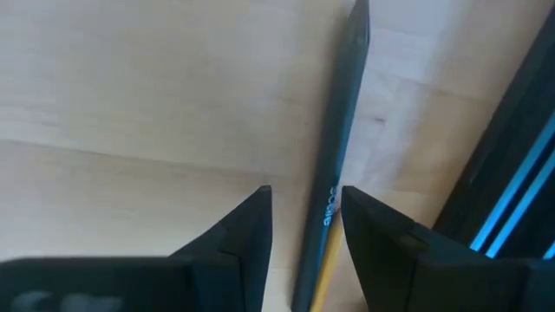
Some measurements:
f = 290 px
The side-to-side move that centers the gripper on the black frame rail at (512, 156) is 88 mm to the right.
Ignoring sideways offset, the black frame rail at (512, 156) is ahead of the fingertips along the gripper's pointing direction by 15 mm.
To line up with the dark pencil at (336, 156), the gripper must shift right.
